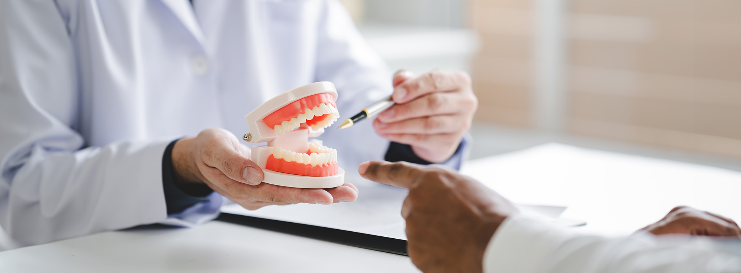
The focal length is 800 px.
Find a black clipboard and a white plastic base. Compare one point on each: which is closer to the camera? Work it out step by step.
Black clipboard: at (321, 233), depth ~ 73.0 cm
White plastic base: at (304, 179), depth ~ 65.6 cm
Depths: 65.6 < 73.0
Closer to the camera: white plastic base
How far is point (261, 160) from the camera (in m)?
0.677
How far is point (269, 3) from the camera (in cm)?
100.0
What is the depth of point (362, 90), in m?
0.999
